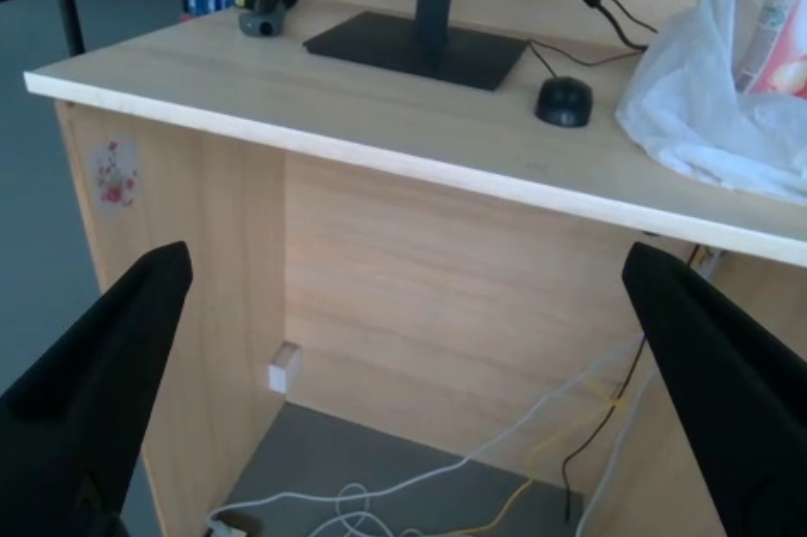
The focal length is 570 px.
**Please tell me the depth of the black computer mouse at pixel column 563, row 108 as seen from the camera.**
20.9 inches

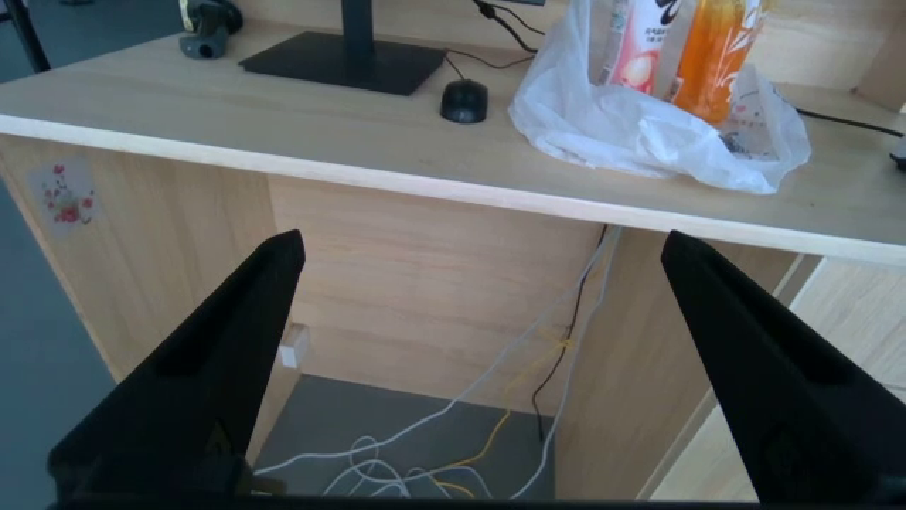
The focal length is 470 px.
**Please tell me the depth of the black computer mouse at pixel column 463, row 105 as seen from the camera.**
20.1 inches

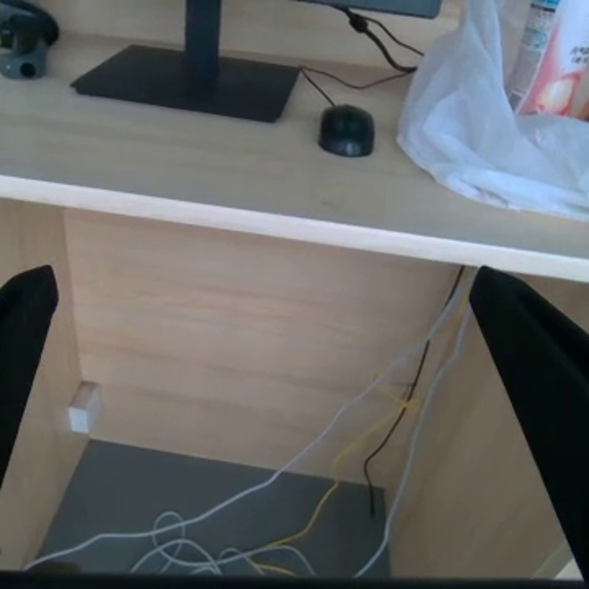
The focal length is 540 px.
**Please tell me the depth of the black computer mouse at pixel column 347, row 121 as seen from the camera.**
20.1 inches

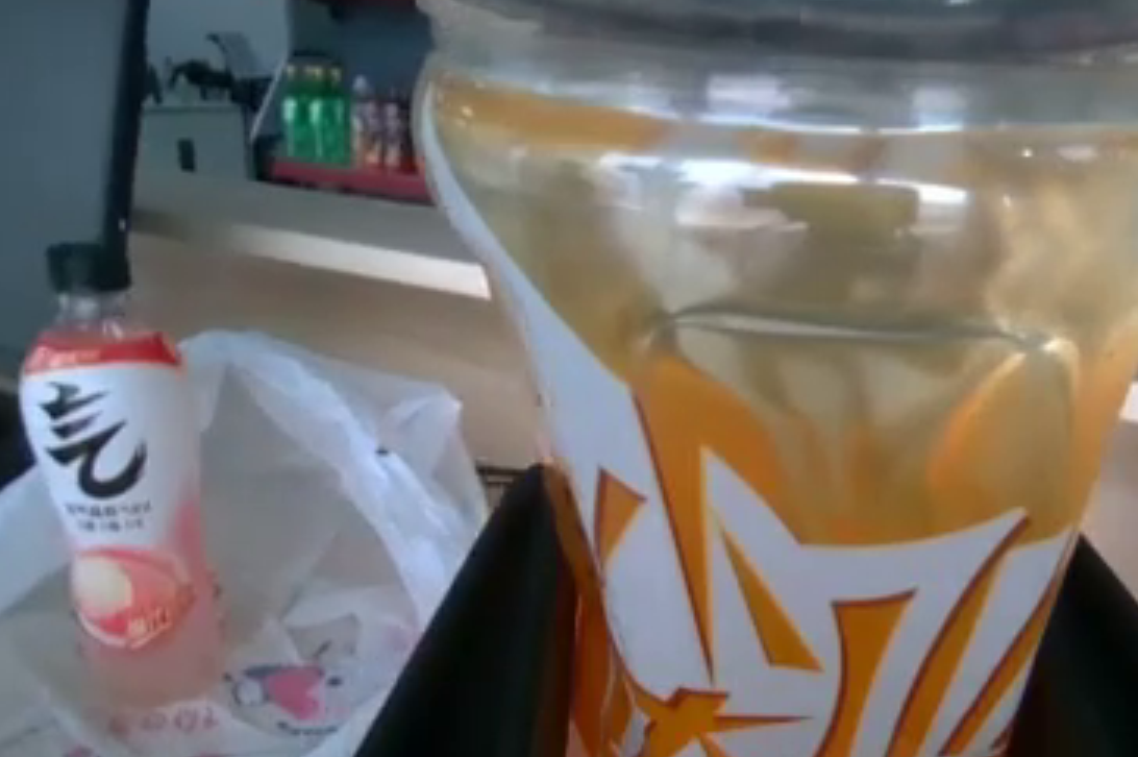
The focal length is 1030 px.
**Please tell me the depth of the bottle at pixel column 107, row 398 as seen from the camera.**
16.4 inches

